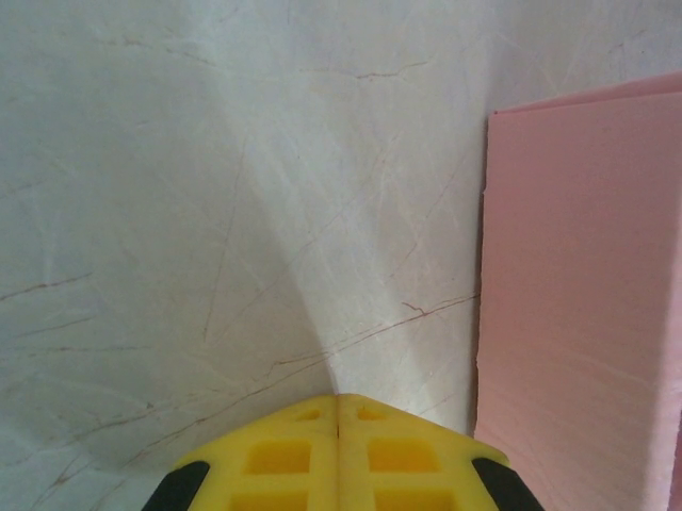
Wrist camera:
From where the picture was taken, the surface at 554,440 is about 92 millimetres away.
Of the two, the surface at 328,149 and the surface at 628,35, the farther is the surface at 628,35.
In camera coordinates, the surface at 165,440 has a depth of 73 millimetres.
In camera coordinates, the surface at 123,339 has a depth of 65 millimetres.
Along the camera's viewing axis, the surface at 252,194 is 69 millimetres out.
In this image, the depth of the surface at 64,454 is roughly 65 millimetres.
